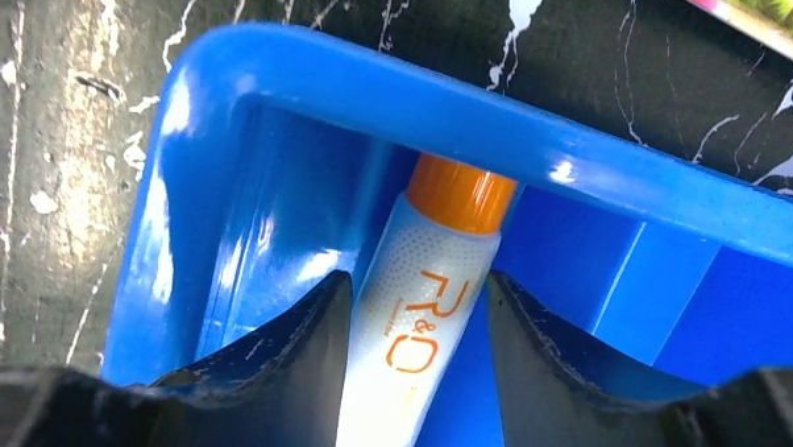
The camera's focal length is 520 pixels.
<question>Does the ray from the fingers go within 43 millimetres of the cap?</question>
<answer>Yes</answer>
<question>Lateral shift needed to align the end effector with the white orange-capped toothpaste tube? Tell me briefly.</question>
<answer>Maybe 6 millimetres right.</answer>
<question>How far is it, along the gripper's heading, from the fingertips to the blue bin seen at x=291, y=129? Tell me briefly.</question>
<answer>Approximately 36 millimetres.</answer>
<question>What lateral offset separates the blue bin from the gripper's fingertips? Tell me briefly.</question>
<answer>Looks like 38 millimetres left.</answer>
